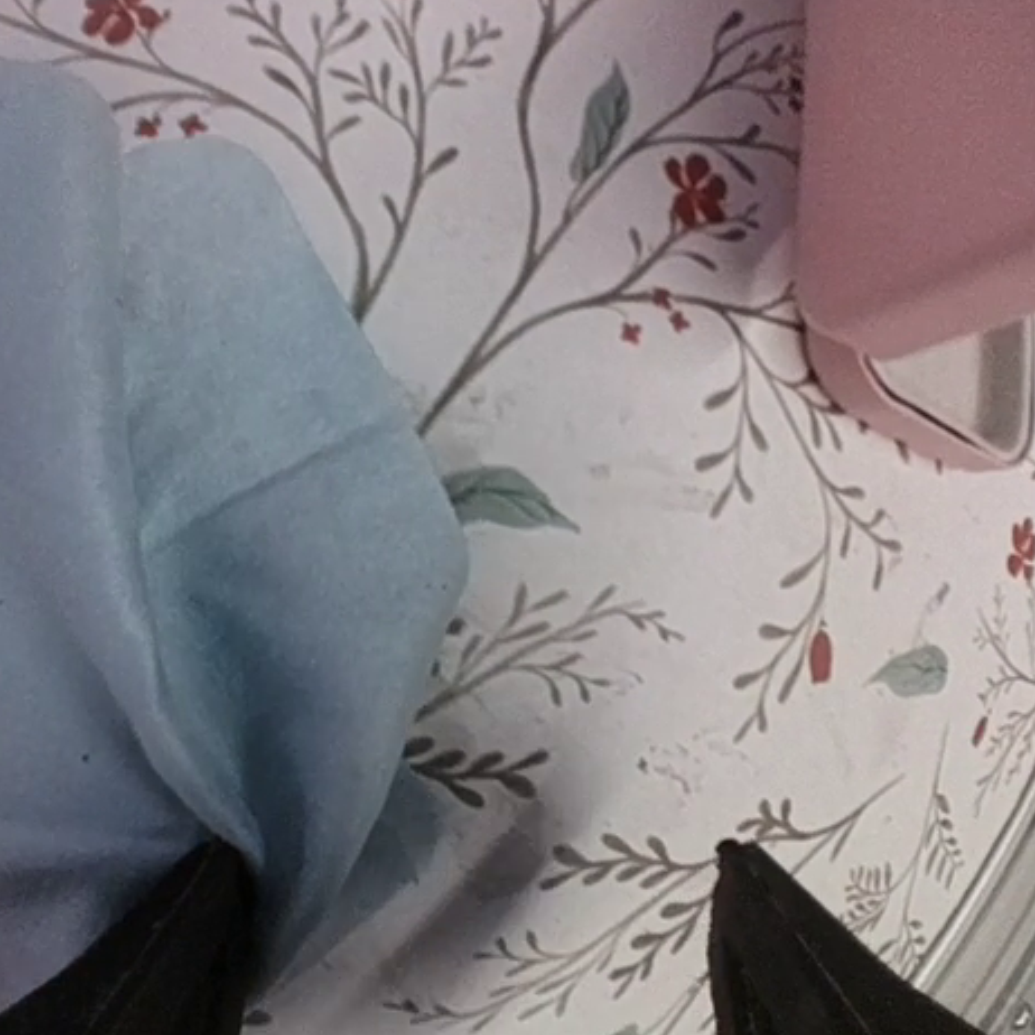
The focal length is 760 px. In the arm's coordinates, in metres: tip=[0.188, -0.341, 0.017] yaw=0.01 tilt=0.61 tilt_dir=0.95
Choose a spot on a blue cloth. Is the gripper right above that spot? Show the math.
Blue cloth: at (115, 556)
Spot straight below the gripper: (440, 847)
Error right in the image ≈ -0.045 m
Error up in the image ≈ 0.044 m
Image right, in the arm's axes = (cos(yaw), sin(yaw)) = (cos(0.01), sin(0.01)) = (1.000, 0.010)
Image up, in the arm's axes = (-sin(yaw), cos(yaw)) = (-0.010, 1.000)
Move = error right · image right + error up · image up = -0.045 · (1.000, 0.010) + 0.044 · (-0.010, 1.000) = (-0.045, 0.044) m
Target = tip + move = (0.188, -0.341) + (-0.045, 0.044) = (0.143, -0.297) m
Length of the move = √((-0.045)² + 0.044²) = 0.063 m
Lined up (within 0.02 m)? 0.063 ≥ 0.02, so no
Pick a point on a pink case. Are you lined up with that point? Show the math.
Pink case: at (998, 135)
Spot straight below the gripper: (440, 847)
Error right in the image ≈ 0.049 m
Error up in the image ≈ 0.095 m
Image right, in the arm's axes = (cos(yaw), sin(yaw)) = (cos(0.01), sin(0.01)) = (1.000, 0.010)
Image up, in the arm's axes = (-sin(yaw), cos(yaw)) = (-0.010, 1.000)
Move = error right · image right + error up · image up = 0.049 · (1.000, 0.010) + 0.095 · (-0.010, 1.000) = (0.048, 0.095) m
Target = tip + move = (0.188, -0.341) + (0.048, 0.095) = (0.236, -0.246) m
Length of the move = √(0.048² + 0.095²) = 0.106 m
Lined up (within 0.02 m)? 0.106 ≥ 0.02, so no
